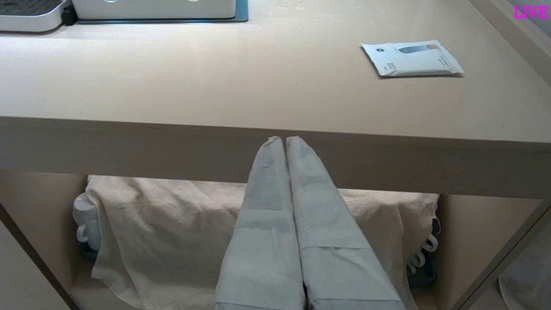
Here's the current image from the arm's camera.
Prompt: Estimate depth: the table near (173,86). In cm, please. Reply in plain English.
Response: Looks like 49.3 centimetres.

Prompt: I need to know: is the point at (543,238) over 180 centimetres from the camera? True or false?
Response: False

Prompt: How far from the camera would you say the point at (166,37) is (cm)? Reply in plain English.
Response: Close to 60.4 centimetres.

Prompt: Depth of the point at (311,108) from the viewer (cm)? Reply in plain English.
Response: 46.7 centimetres or so.

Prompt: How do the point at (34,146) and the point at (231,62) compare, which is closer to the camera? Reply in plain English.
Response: The point at (34,146), it seems.

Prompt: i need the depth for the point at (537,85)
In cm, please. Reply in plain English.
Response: It's roughly 52.9 centimetres from the lens.

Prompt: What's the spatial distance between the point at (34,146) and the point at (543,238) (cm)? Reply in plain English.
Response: Roughly 93.6 centimetres in a straight line.

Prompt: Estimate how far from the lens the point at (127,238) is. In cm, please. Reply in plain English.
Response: 76.4 centimetres or so.

